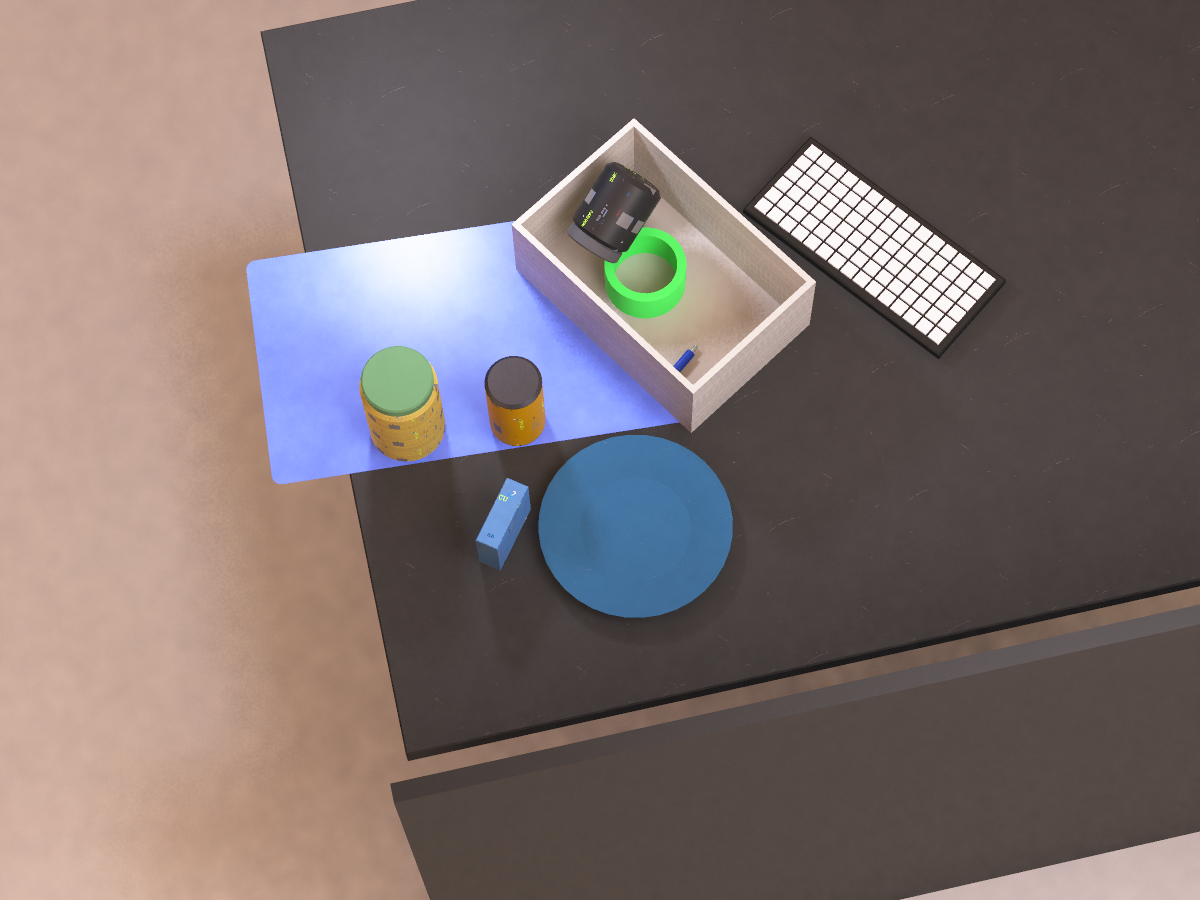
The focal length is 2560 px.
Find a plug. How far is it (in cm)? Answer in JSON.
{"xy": [685, 358], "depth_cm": 303.7}
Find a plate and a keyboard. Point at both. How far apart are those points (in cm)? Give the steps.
Plate: at (635, 526), depth ≈ 297.1 cm
Keyboard: at (874, 247), depth ≈ 308.4 cm
Gap in the image plane ≈ 44.1 cm
Depth gap = 308.4 - 297.1 = 11.3 cm
Total distance = √(gap in the image plane² + depth gap²) = √(44.1² + 11.3²) = 45.5 cm
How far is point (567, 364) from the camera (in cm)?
305.1
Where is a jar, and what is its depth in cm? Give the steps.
Location: (402, 403)
Opposite edges: (365, 412), (439, 394)
Size in the image = √((439 - 365)² + (412 - 394)²) = 76 px
Actual size ≈ 8.6 cm
Depth = focal length × actual size / size in the image = 2560 × 8.6 / 76 = 289.7 cm
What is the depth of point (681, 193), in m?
3.066
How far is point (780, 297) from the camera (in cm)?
305.5
